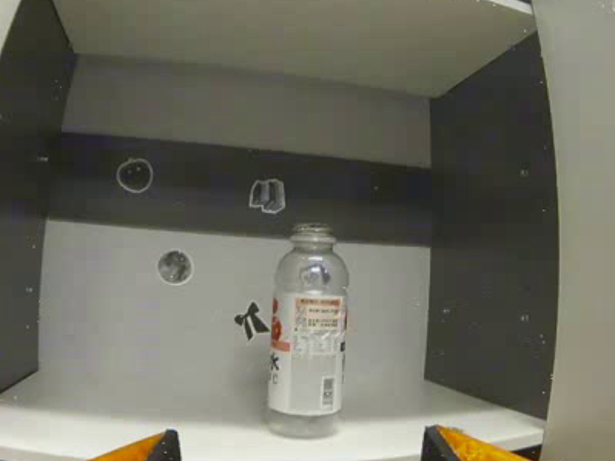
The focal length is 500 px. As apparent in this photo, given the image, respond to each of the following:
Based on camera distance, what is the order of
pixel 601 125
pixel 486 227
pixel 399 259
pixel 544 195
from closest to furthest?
pixel 601 125 → pixel 544 195 → pixel 486 227 → pixel 399 259

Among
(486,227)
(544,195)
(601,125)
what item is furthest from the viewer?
(486,227)

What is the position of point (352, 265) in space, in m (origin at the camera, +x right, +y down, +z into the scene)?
(0.055, 0.050, 0.617)

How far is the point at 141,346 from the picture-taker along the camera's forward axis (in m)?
0.55

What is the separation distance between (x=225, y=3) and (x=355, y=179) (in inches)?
11.61

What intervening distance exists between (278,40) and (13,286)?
15.59 inches

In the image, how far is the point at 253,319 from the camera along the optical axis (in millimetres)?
585

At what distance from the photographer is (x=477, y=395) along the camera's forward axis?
0.50 meters

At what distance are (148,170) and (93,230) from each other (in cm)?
10.2

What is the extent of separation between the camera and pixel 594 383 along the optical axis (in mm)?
326

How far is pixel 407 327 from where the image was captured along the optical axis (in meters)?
0.63

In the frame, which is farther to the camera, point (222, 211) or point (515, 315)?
point (222, 211)

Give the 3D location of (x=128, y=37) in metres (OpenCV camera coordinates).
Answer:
(-0.202, -0.243, 0.496)

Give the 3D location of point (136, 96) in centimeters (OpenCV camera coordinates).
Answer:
(-20.5, -18.0, 55.2)

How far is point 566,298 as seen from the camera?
1.226 ft

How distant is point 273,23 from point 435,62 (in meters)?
0.20

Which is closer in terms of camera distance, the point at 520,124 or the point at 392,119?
the point at 520,124

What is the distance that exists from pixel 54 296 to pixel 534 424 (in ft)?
1.71

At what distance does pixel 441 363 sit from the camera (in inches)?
23.24

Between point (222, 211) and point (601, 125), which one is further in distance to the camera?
point (222, 211)

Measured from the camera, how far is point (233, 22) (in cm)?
46.7

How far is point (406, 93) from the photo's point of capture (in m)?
0.65

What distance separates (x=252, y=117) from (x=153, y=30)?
172mm
